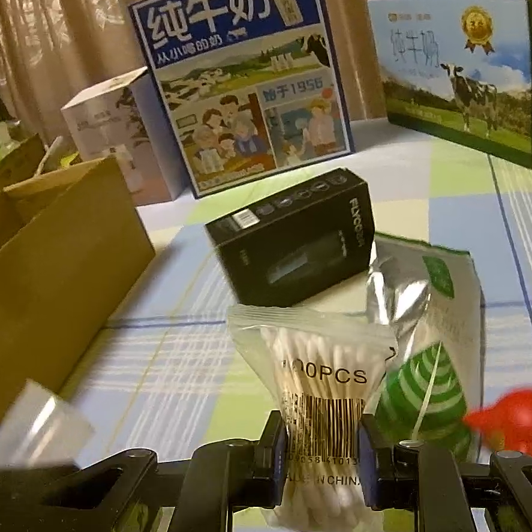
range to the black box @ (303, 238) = 33.9 centimeters
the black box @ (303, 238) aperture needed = 8.8 centimeters
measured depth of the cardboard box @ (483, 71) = 44.0 centimeters
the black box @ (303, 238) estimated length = 12.6 centimeters
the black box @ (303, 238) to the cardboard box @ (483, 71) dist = 31.7 centimeters
